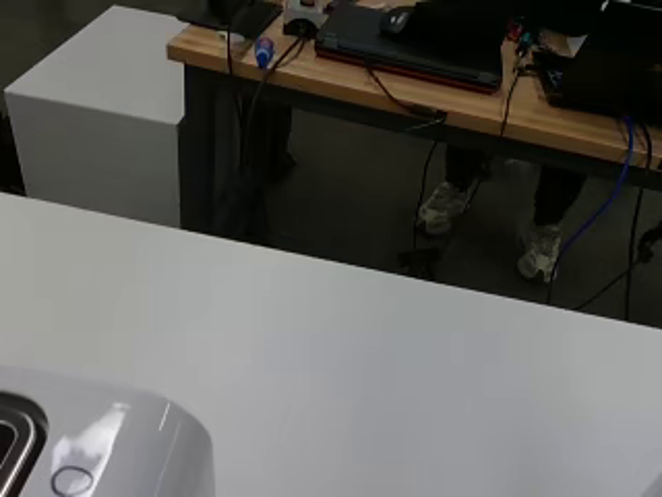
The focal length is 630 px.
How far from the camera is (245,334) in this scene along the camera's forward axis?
531 mm

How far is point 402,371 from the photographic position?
52.3cm

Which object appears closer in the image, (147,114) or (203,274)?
(203,274)

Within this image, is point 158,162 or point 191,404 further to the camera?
point 158,162

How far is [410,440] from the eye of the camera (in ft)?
1.55

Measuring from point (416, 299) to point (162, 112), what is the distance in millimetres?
966

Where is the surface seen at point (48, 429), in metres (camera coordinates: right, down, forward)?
(-0.097, 0.061, 0.214)

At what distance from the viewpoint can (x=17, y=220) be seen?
60.0cm

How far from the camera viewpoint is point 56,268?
56.1cm

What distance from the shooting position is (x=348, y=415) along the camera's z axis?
0.48 m

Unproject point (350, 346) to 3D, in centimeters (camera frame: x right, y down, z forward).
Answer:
(1.4, 8.4, 53.7)

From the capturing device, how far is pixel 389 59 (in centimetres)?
106.4

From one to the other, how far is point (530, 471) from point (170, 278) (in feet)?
1.11

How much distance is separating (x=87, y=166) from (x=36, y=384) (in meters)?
1.34

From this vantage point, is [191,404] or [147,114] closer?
[191,404]

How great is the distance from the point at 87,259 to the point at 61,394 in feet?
1.23

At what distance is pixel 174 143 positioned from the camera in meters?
1.38

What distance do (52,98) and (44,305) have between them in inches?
38.64

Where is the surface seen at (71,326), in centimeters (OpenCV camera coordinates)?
(-21.3, 6.3, 51.4)

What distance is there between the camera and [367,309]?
57.3 cm

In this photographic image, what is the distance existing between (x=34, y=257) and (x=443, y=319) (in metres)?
0.37
